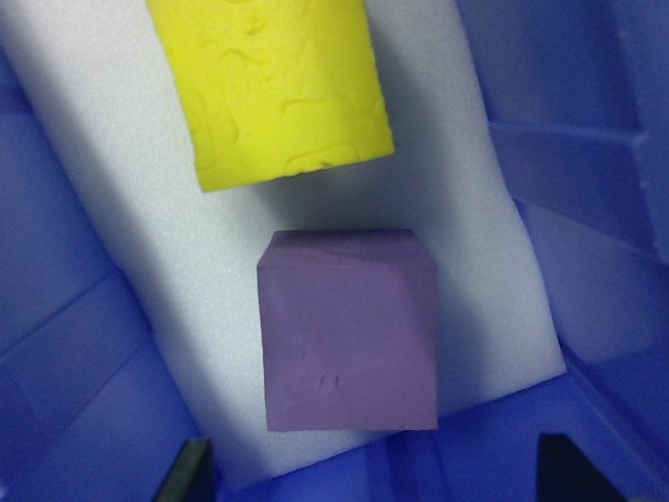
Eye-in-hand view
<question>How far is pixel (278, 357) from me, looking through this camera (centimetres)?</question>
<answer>~17.1 centimetres</answer>
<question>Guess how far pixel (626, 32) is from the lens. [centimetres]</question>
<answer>~10.7 centimetres</answer>
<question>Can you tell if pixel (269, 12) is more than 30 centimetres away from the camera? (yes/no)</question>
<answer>no</answer>
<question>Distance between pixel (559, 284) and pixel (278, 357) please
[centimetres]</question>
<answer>~11.2 centimetres</answer>
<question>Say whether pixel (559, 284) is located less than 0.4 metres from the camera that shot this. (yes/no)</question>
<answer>yes</answer>
